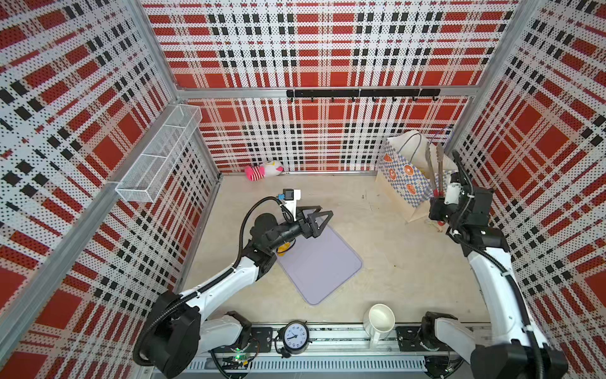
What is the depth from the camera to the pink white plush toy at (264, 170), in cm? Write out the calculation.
True size: about 18.8 cm
Edge pixels: (246, 174), (283, 166)
Apparent size = sqrt((283 - 246)^2 + (174 - 166)^2) = 38 px
Focal length: about 230 px
Distance = focal length * true size / apparent size = 230 * 18.8 / 38 = 113.8 cm
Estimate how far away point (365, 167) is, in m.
1.270
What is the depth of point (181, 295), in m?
0.444
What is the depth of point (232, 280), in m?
0.516
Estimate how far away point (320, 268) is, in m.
0.890
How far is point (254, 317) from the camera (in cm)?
80.2
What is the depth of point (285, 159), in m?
1.227
